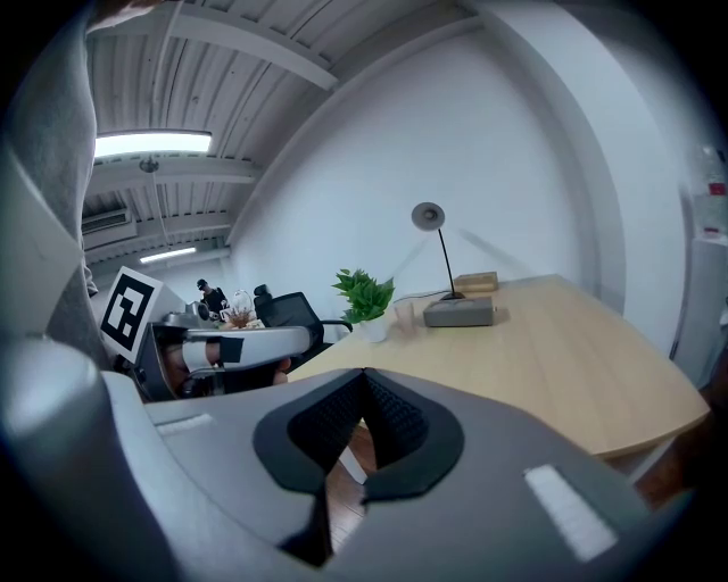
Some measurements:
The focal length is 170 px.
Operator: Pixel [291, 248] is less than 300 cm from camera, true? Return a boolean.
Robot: True
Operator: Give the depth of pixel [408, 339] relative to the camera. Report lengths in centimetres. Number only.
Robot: 57.4
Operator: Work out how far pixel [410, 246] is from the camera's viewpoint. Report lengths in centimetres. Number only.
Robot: 113.1
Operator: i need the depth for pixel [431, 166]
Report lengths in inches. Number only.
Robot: 35.6
